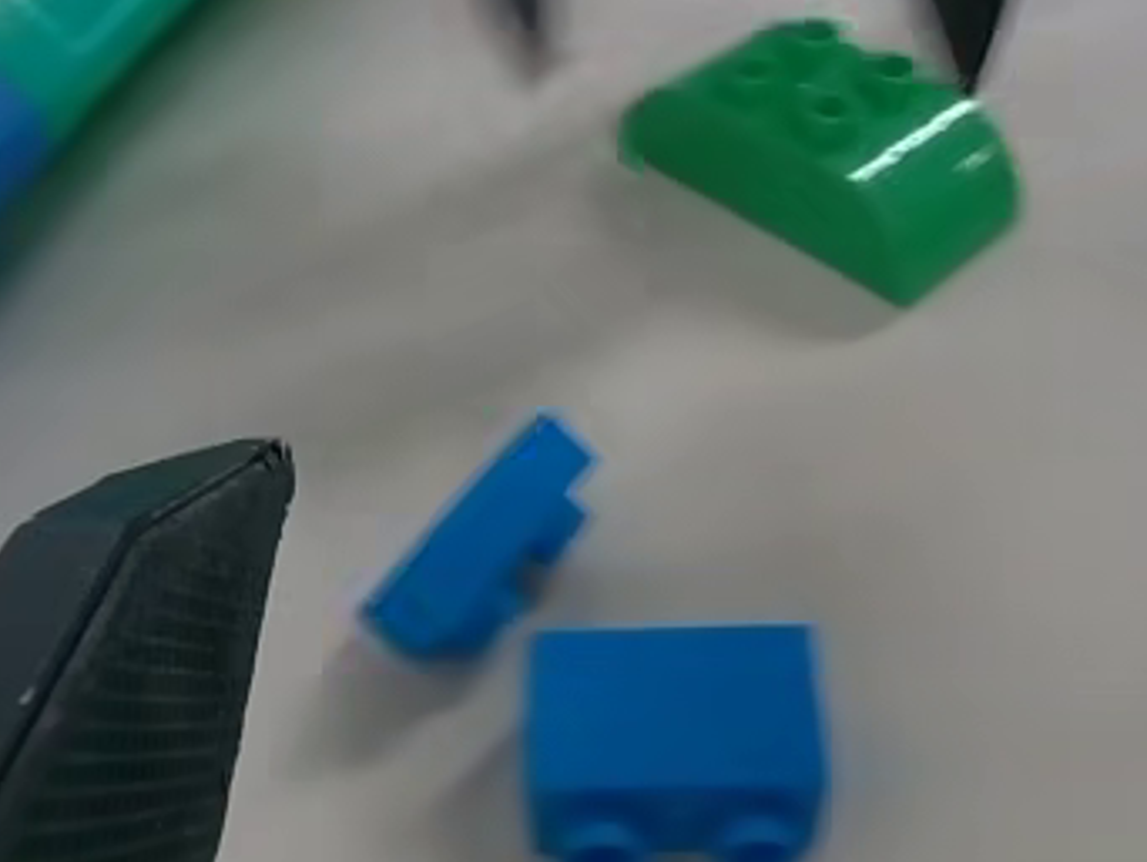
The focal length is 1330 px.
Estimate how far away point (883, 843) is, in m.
0.143
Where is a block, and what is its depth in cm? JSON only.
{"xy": [669, 739], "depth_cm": 13.6}
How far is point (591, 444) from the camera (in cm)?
18.8
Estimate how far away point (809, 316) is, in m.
0.207
